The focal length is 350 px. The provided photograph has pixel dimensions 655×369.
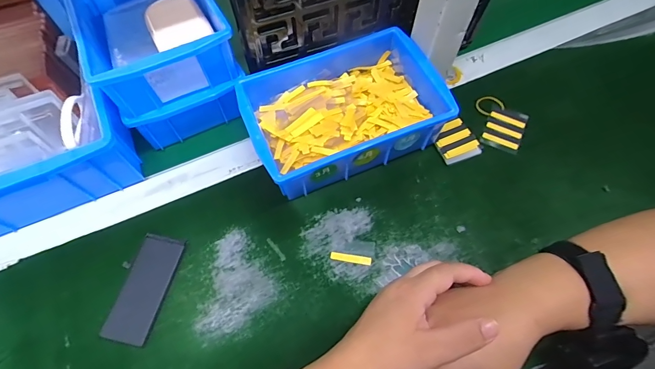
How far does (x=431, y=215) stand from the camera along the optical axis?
35.8 cm

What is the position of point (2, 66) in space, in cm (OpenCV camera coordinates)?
(-37.1, -13.4, 39.6)

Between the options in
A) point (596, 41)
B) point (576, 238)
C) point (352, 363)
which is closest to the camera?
point (352, 363)

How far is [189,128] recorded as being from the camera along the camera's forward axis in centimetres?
39.3

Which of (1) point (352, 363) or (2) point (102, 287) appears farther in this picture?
(2) point (102, 287)

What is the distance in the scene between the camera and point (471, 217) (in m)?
0.354

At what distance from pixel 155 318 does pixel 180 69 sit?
233 mm

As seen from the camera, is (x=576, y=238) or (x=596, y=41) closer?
(x=576, y=238)

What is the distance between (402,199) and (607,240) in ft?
0.569

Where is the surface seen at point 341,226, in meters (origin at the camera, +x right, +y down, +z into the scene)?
(0.014, 0.042, 0.355)

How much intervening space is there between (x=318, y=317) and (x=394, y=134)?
18.4 centimetres

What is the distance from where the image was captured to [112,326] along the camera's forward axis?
0.311 meters

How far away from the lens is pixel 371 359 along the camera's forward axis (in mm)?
235

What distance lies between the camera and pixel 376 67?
0.408m

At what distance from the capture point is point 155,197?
372 millimetres

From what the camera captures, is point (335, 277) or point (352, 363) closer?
point (352, 363)

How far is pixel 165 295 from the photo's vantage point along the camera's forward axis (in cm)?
32.6

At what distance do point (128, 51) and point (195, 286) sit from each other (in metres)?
0.262

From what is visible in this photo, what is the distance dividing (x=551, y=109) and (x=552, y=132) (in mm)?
39

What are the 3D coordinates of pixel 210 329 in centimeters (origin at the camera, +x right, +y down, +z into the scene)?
(-10.5, 13.0, 31.2)

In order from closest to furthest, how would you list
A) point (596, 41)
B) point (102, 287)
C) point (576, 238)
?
point (576, 238)
point (102, 287)
point (596, 41)

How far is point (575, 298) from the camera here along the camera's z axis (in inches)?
10.05

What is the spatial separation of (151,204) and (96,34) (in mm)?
197
